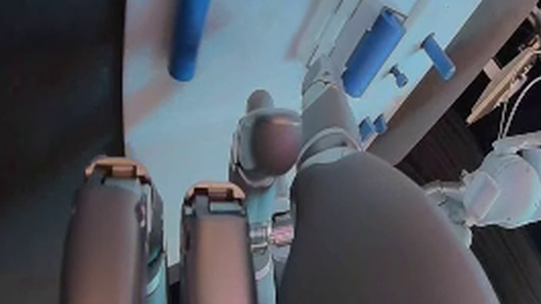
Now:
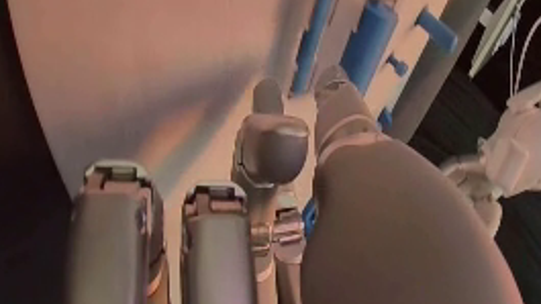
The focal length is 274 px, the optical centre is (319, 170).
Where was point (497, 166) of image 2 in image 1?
[472, 195]
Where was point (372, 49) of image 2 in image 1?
[379, 51]
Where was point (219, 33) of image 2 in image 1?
out of view
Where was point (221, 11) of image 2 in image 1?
out of view
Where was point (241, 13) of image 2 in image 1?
out of view
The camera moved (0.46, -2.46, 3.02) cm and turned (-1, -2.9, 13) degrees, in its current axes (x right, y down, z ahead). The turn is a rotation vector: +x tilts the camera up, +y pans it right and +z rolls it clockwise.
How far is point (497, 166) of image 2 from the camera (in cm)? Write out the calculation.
In image 1: (472, 195)
Lens distortion: too large to triangulate
Depth by eye: about 31.5 cm
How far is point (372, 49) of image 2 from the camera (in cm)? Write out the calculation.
In image 1: (379, 51)
Lens distortion: too large to triangulate
Depth by eye: about 15.3 cm
